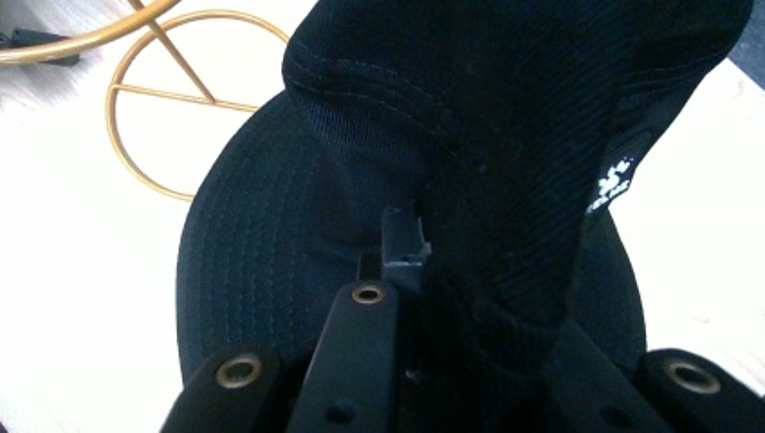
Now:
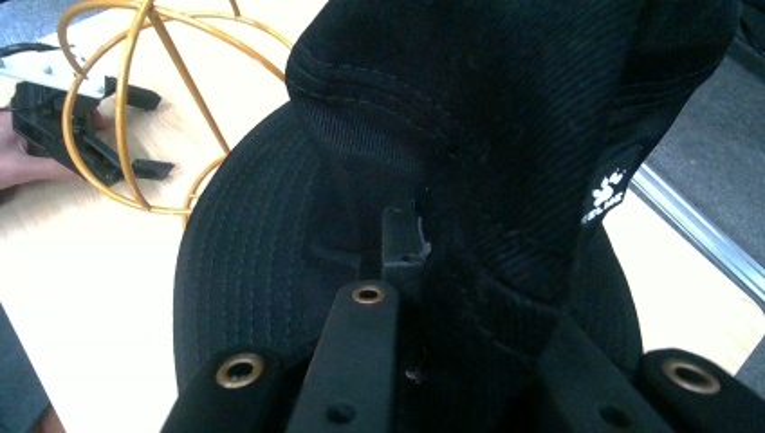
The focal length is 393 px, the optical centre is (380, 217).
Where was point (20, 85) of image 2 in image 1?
out of view
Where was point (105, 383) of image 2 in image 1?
[28, 339]
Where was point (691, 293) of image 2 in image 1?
out of view
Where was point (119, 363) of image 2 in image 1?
[45, 313]
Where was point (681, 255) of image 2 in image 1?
out of view
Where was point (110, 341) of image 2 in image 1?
[29, 286]
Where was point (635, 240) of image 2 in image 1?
[725, 123]
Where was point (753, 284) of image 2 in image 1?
out of view
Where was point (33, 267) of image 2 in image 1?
out of view
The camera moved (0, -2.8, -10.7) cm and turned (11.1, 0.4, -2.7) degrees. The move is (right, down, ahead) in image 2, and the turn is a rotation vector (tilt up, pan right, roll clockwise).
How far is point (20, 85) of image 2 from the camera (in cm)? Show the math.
In image 1: out of view, so can't triangulate
Estimated depth ~ 33.7 cm
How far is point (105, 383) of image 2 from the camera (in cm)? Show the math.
In image 1: (28, 339)
Lens distortion: small
With the camera's turn undone = (28, 339) rotated by (-11.1, -0.4, 2.7) degrees = (-13, 411)
Shift in x = -13 - 105 = -118 px
Pixels from centre = -13 - 380 = -393 px
Depth = (focal length * move right - pixels from centre * move ahead) / shift = (393 * 0 - (-393) * (-10.7)) / (-118) = (0 - 4205.1) / (-118) = -4205.1 / (-118) = 35.6 cm
